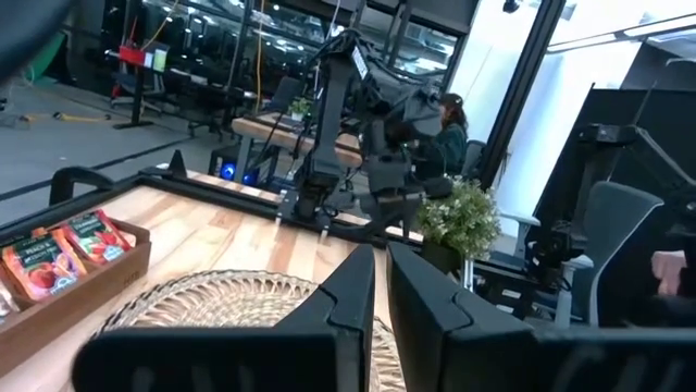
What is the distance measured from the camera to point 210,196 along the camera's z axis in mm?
804

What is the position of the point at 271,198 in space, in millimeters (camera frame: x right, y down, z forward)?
(-204, -3, 914)

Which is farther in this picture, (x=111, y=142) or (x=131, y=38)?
(x=131, y=38)

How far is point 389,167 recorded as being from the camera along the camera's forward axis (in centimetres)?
54.6

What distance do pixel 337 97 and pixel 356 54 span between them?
10.6 centimetres

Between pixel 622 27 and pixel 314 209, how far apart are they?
4005 mm

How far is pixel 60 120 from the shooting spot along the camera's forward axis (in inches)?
141.90

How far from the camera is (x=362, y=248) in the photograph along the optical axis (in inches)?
4.02

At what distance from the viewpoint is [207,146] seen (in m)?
4.169

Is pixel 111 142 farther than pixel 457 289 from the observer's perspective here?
Yes

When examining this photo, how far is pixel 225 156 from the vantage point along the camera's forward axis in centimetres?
264.9

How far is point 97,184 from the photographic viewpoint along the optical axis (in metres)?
0.658

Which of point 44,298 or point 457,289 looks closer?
point 457,289

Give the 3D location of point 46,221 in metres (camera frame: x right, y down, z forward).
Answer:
(-0.459, 0.033, 0.527)

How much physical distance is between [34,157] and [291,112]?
1.982m

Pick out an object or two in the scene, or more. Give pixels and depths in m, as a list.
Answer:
- mat [219,299]: 0.482 m

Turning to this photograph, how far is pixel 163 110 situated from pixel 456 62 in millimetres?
3826

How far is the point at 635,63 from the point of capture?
3161 millimetres
